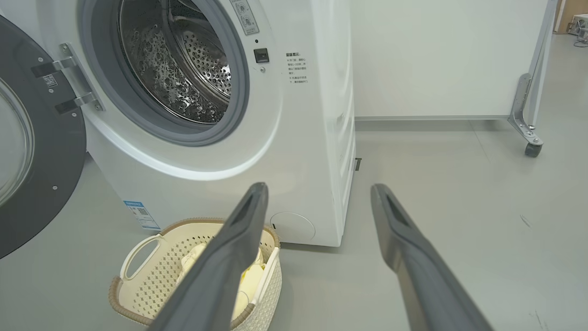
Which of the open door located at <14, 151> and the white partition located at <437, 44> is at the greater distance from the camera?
the white partition
